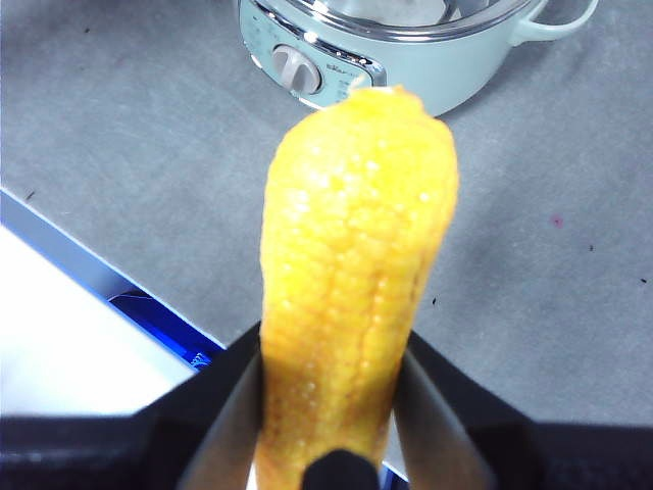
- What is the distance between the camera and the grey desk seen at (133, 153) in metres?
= 0.400
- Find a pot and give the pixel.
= (408, 70)
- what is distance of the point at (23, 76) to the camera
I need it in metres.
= 0.407
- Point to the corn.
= (352, 276)
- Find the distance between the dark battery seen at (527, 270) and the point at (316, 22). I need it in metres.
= Not in view
